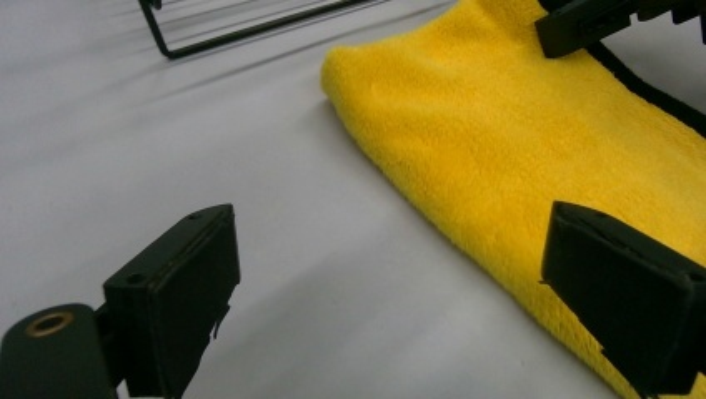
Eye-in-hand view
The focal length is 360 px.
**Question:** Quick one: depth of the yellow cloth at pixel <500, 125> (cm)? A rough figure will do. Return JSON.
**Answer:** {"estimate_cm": 18}

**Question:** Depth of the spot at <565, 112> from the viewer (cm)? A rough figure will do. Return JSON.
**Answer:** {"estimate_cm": 19}

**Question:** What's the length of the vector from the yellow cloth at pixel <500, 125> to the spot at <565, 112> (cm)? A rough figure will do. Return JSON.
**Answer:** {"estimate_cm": 4}

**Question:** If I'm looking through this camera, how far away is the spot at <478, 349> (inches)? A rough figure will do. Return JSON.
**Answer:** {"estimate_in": 5}

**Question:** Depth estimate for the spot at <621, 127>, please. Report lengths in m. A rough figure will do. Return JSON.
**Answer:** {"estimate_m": 0.19}

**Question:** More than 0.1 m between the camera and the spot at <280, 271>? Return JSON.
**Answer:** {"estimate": true}

